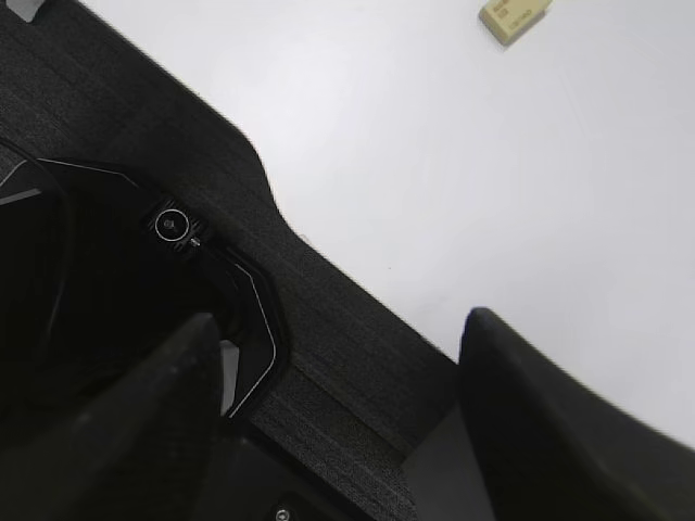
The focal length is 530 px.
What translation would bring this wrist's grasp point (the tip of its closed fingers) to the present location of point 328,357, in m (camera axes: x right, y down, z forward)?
(-0.037, 0.188, 0.836)

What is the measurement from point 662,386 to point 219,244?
727mm

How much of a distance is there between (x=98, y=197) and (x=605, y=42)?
77.5cm

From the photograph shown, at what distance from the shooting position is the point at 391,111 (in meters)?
0.281

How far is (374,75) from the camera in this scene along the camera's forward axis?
0.282 meters

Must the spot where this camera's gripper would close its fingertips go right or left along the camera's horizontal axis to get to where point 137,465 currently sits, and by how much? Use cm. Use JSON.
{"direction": "left", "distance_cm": 2.8}

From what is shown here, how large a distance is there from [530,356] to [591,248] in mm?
208

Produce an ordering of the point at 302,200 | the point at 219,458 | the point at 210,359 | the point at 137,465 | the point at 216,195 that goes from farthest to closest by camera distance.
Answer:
the point at 216,195, the point at 302,200, the point at 219,458, the point at 210,359, the point at 137,465

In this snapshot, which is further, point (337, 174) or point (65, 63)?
point (65, 63)

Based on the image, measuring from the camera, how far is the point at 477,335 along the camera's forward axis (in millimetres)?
107

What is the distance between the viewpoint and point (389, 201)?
27.9 cm

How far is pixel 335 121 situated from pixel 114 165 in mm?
741

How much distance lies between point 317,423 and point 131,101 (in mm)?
666

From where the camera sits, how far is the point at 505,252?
0.916 ft

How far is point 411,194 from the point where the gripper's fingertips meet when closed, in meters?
0.169

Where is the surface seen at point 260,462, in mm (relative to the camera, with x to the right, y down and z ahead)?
(-40, 101, 242)

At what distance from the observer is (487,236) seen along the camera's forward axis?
27.9 cm

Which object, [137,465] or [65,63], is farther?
[65,63]

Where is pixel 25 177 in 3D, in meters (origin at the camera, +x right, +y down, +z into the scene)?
(-0.500, -0.095, 0.830)

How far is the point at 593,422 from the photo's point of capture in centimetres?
7.6

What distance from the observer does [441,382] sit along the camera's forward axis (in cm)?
96.2

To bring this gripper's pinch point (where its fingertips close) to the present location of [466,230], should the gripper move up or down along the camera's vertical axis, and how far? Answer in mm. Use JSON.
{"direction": "up", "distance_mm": 30}

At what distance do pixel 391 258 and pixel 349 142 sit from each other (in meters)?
0.065

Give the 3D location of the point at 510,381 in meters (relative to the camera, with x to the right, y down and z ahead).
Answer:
(0.027, 0.024, 0.091)

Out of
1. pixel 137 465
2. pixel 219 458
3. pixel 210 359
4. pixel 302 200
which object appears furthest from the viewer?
pixel 302 200

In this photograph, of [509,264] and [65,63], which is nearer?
[509,264]

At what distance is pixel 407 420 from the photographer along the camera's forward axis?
963mm
